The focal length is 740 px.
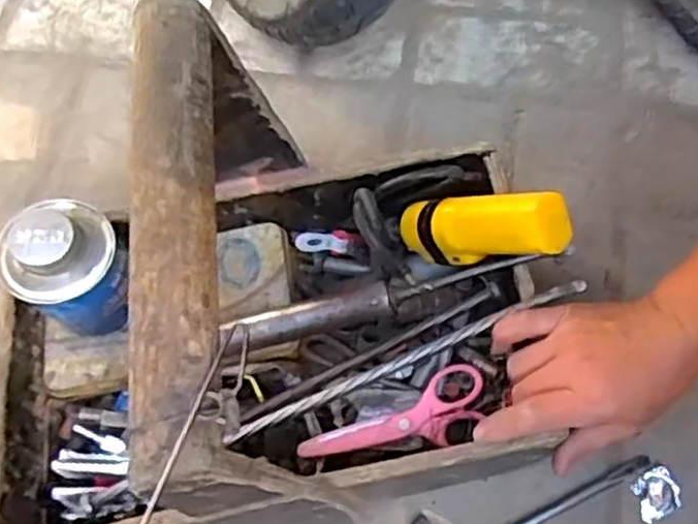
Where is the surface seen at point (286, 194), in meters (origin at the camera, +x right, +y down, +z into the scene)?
(-0.042, -0.051, 0.558)

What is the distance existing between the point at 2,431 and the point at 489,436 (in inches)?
11.90

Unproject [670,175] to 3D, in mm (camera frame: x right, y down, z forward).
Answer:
(283, -77, 606)

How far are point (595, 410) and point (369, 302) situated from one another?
0.550ft

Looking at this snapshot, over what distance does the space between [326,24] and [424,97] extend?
123 mm

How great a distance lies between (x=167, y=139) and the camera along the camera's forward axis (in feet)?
1.154

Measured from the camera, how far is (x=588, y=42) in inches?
26.34

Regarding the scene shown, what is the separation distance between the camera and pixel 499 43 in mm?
687

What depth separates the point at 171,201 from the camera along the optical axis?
0.340 m

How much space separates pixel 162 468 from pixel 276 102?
0.456 metres

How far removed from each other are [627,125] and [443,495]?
352mm

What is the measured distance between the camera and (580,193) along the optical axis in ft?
1.979

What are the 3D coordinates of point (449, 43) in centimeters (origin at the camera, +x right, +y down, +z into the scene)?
(9.8, -21.0, 69.1)

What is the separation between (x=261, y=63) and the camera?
0.715 metres

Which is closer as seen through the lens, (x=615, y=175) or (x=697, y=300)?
(x=697, y=300)

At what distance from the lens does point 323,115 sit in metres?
0.677

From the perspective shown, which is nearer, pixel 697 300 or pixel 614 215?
pixel 697 300

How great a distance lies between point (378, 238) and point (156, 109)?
18.2 centimetres

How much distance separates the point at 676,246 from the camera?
1.902 ft

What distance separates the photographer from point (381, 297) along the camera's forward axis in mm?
507
